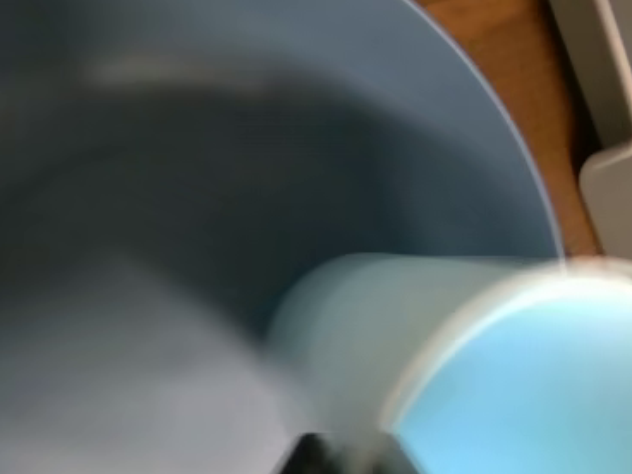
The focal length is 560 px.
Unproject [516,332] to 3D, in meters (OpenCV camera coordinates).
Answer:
(0.047, 0.022, 0.127)

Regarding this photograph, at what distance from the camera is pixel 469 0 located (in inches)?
8.22

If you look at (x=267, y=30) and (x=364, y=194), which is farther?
(x=364, y=194)

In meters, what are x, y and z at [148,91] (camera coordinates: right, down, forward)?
(-0.044, -0.038, 0.153)

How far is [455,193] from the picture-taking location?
162 millimetres

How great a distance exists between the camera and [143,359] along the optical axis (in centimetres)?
15.2

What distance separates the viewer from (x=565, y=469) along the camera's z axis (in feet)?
0.378

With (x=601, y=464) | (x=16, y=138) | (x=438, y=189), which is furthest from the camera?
(x=438, y=189)

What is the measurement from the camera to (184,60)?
0.502 ft

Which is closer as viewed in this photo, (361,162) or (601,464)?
(601,464)

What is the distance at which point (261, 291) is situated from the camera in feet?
0.542

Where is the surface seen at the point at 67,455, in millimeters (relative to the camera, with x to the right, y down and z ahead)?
(-64, 57, 145)

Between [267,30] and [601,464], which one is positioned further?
[267,30]

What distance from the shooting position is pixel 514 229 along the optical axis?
0.154 m

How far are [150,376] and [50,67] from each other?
0.082 metres

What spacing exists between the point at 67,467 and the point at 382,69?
0.439 feet

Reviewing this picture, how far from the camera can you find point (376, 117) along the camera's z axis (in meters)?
0.162

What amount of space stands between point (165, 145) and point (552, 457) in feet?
0.411

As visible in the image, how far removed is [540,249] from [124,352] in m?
0.116

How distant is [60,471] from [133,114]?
0.312 feet

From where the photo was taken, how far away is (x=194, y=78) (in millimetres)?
156

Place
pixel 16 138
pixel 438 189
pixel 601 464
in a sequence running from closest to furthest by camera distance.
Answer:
pixel 601 464 → pixel 16 138 → pixel 438 189

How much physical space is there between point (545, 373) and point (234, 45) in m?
0.114
